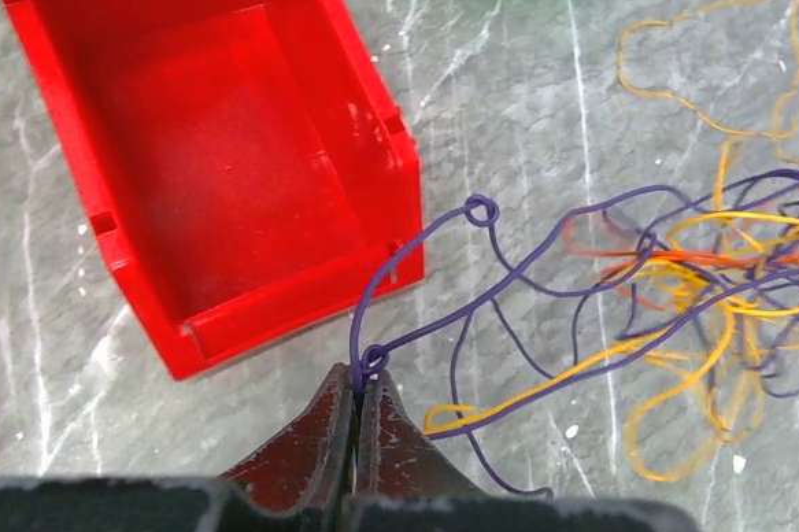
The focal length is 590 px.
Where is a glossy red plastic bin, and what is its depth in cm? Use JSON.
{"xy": [236, 141], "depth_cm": 29.5}
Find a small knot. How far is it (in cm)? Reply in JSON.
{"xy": [483, 199], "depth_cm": 30.9}
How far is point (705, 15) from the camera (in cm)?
38.3
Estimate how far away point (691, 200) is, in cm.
35.6
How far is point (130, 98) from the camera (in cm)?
28.6
